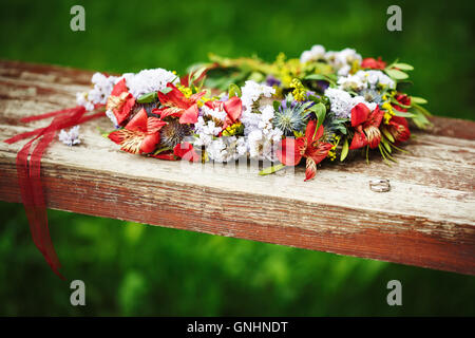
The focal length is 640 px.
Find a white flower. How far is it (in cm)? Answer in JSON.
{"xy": [149, 80], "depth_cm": 66.2}
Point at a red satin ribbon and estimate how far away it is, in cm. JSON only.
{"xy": [35, 177], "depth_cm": 64.2}
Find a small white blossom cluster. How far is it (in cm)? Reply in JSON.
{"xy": [252, 128], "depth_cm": 63.0}
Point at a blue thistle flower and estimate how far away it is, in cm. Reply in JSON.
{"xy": [291, 115], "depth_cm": 63.2}
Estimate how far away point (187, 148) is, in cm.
65.1
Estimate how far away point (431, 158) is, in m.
0.682
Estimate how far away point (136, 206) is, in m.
0.625
